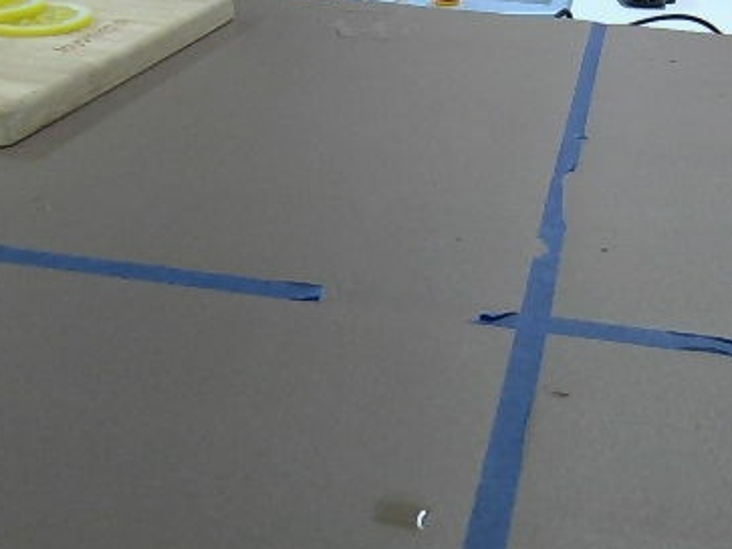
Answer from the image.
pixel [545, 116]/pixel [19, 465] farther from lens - Pixel [545, 116]
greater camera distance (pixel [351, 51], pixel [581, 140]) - Pixel [351, 51]
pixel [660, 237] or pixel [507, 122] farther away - Pixel [507, 122]
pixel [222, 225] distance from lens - 36.5 cm
